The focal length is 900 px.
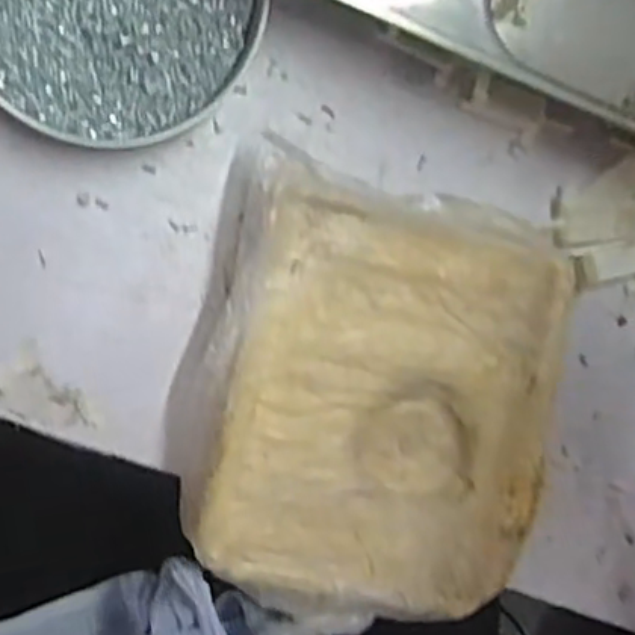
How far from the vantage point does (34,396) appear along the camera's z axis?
39.9 cm

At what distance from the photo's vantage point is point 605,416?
48.4 cm

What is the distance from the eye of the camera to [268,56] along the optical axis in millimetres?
425

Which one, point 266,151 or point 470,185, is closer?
point 266,151

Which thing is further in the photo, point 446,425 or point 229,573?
point 446,425

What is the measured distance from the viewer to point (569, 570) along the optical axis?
1.574 ft

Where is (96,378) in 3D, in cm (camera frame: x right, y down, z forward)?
(-10.3, 2.8, 40.7)

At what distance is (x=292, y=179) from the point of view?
398 mm

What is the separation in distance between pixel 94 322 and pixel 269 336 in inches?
3.19

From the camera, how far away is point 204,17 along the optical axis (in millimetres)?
403

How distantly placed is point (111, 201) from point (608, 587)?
12.66 inches

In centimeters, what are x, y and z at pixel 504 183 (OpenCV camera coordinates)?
(8.9, -6.5, 46.1)

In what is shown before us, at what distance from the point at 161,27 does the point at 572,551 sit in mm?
328

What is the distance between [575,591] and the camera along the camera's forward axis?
0.480m

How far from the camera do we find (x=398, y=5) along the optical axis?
40.6 cm

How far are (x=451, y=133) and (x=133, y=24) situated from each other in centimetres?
15.9

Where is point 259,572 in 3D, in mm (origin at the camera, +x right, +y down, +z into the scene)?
(-27, 114, 400)

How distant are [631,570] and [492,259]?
18.9 cm

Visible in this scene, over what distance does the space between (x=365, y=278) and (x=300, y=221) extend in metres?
0.040

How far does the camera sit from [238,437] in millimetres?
400

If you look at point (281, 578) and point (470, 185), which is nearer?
point (281, 578)
